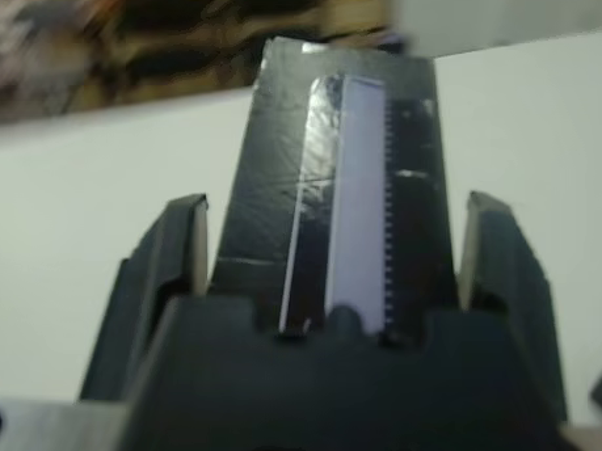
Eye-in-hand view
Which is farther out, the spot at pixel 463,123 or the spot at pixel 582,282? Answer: The spot at pixel 463,123.
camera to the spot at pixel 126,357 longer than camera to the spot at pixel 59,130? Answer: No.
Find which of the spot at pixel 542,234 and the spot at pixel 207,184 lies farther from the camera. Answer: The spot at pixel 207,184.
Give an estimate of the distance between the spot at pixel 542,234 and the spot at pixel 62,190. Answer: 390 mm.
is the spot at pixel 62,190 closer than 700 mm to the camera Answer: Yes.
